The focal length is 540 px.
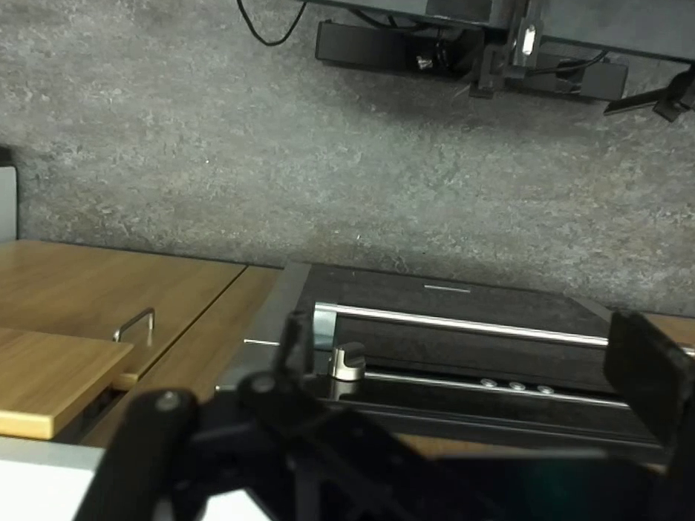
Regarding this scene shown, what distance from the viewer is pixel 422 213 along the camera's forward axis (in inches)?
44.90

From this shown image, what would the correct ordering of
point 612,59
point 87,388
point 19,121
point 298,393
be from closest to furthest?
point 298,393, point 87,388, point 612,59, point 19,121

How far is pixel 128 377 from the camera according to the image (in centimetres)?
52.5

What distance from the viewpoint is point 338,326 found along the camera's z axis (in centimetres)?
61.9

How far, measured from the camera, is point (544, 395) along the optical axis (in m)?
0.551

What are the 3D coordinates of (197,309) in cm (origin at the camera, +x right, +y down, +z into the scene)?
(-21.0, 6.9, 76.5)

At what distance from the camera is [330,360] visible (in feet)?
1.750

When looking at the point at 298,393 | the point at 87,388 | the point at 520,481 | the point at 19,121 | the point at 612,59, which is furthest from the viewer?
the point at 19,121

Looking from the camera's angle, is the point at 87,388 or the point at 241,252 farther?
the point at 241,252

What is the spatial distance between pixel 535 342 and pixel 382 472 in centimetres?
58.5

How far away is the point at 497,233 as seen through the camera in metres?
1.142

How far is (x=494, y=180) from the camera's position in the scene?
3.695 ft

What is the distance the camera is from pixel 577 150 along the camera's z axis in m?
1.113

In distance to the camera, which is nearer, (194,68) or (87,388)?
(87,388)

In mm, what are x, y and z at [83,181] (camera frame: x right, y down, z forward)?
(-559, -168, 1159)

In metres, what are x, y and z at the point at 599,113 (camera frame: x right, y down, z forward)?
(0.512, -0.298, 1.102)

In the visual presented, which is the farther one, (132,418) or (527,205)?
(527,205)

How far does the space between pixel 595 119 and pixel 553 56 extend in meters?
0.167

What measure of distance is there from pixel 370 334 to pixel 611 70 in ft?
2.504

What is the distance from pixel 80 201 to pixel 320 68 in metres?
0.582

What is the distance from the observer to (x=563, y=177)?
1122 mm

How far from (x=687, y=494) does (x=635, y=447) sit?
466 mm

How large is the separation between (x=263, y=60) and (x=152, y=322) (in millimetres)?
657
